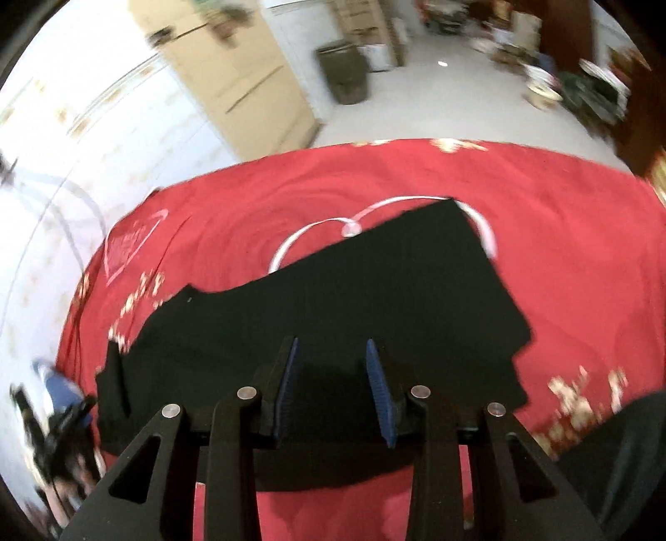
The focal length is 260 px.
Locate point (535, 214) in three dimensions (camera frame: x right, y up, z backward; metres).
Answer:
(0.212, 0.067, -0.197)

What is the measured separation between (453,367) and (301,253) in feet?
0.603

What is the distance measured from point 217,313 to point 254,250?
87mm

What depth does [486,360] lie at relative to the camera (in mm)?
156

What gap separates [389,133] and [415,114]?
29.5 centimetres

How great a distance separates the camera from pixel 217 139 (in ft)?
2.686

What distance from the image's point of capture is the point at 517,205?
0.685 feet

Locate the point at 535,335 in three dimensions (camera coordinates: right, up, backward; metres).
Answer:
(0.164, -0.045, -0.153)

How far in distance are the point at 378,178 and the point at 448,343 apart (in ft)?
0.706

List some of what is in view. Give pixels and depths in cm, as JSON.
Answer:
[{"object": "pants", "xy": [375, 291], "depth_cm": 20.8}, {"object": "beige cabinet", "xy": [249, 75], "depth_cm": 89.2}, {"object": "dark bin", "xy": [343, 71], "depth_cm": 133.0}]

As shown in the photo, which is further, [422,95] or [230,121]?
[422,95]

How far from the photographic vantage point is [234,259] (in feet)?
0.985

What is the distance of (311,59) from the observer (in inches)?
50.75

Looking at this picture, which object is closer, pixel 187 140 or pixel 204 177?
pixel 204 177

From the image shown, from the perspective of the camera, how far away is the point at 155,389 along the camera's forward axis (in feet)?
0.768

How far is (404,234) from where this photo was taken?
0.220 metres

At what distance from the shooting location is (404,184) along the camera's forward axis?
0.911ft

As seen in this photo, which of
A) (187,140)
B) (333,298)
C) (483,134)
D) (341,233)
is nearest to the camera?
(333,298)
